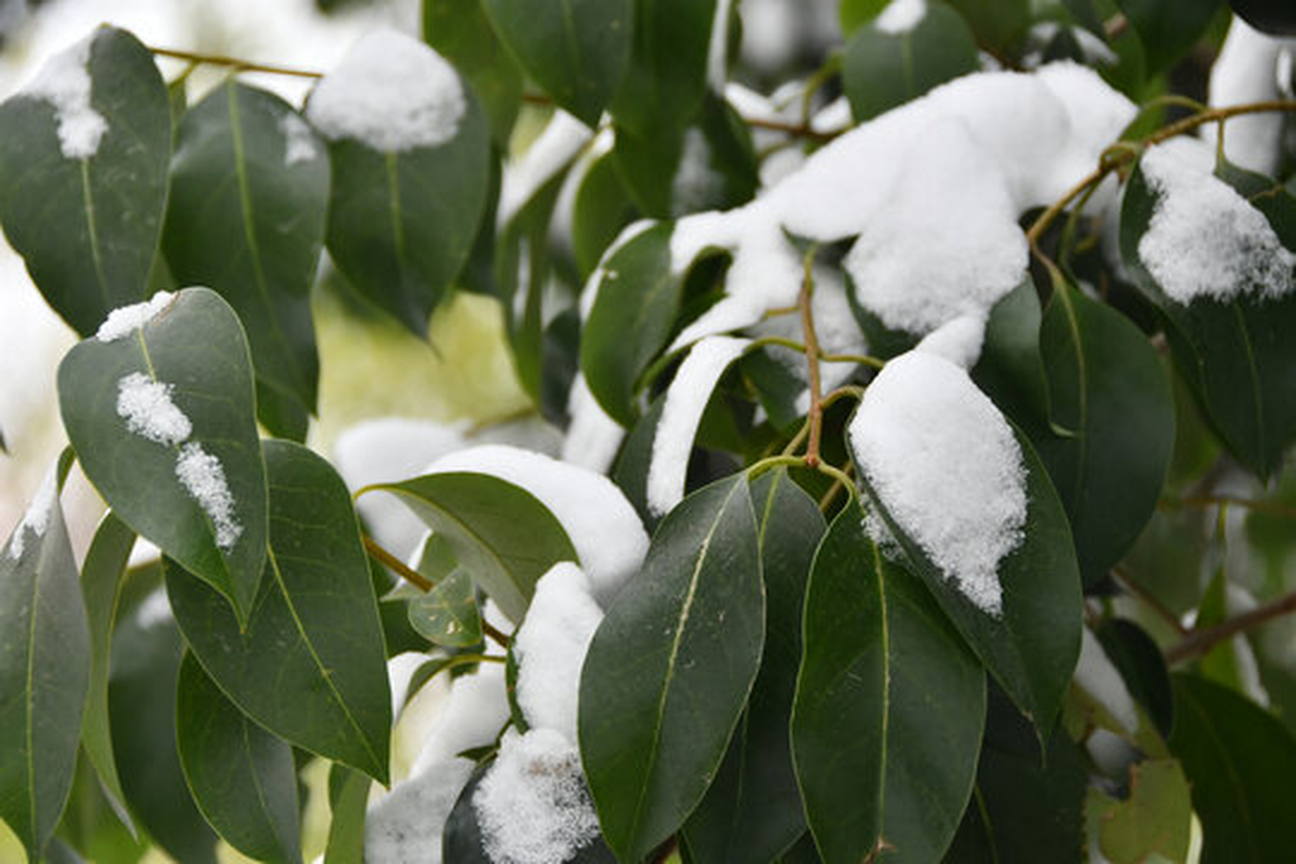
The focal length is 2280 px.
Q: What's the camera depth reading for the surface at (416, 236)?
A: 53.3 cm.
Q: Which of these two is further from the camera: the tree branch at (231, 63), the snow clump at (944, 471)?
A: The tree branch.
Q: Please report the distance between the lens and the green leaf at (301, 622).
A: 42.4 cm.
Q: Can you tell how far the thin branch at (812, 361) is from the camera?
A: 45.8 cm.
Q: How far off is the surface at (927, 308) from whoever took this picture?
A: 47.6 cm.
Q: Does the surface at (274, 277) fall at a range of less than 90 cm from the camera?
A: Yes.
